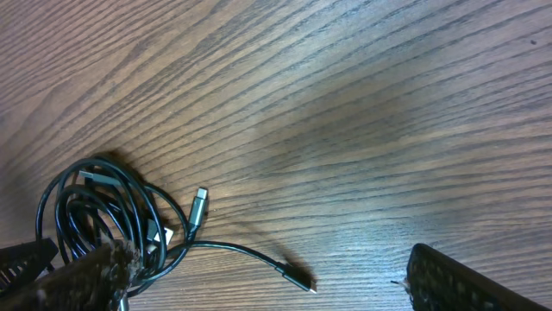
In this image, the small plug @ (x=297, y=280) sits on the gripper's right.
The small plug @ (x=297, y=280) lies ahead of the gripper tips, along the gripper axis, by 8.3 cm.
